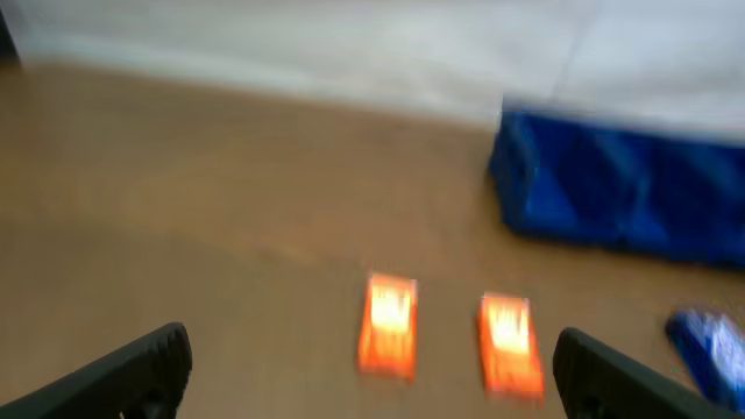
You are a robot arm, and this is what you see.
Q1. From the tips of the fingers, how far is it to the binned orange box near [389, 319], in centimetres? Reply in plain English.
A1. I estimate 17.1 cm.

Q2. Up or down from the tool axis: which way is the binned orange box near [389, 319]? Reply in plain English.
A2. Go down.

